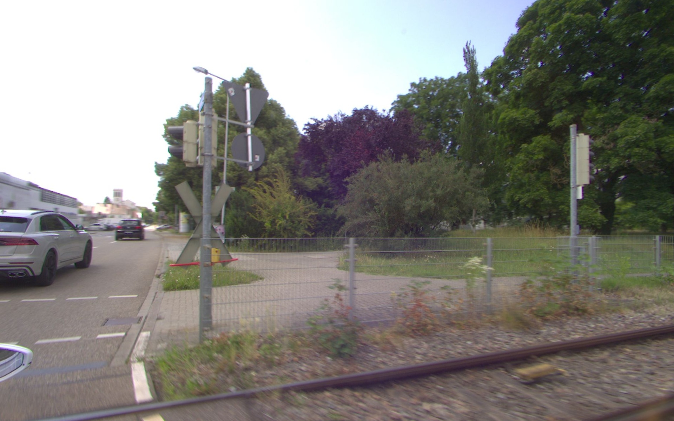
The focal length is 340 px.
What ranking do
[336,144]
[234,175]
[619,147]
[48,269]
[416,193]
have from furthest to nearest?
[234,175] > [336,144] > [619,147] > [416,193] > [48,269]

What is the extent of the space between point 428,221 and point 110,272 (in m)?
10.5

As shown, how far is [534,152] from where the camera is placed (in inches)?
773

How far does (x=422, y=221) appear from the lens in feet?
43.2

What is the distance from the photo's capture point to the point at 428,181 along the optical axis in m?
12.7

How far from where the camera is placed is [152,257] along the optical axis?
13.9 m

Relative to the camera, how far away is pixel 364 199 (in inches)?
560

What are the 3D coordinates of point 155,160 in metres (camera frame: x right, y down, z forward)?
(-16.89, -5.02, 31.98)

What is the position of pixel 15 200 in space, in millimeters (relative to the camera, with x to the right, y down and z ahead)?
(-34762, -1662, 37201)

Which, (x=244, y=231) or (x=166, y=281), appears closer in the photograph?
(x=166, y=281)

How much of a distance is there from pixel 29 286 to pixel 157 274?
2893 mm

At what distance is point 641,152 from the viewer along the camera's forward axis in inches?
629

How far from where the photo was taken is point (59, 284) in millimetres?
8072

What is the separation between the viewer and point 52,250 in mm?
8098

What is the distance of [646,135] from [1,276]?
77.2 feet

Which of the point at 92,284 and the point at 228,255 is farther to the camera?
the point at 92,284

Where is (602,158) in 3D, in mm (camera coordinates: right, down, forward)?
(13499, -2848, 17572)

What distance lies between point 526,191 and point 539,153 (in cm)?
392

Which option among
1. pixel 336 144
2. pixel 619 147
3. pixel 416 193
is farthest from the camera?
pixel 336 144

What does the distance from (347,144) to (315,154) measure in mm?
5229

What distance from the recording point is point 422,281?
9.28 meters

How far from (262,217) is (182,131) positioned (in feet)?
42.6
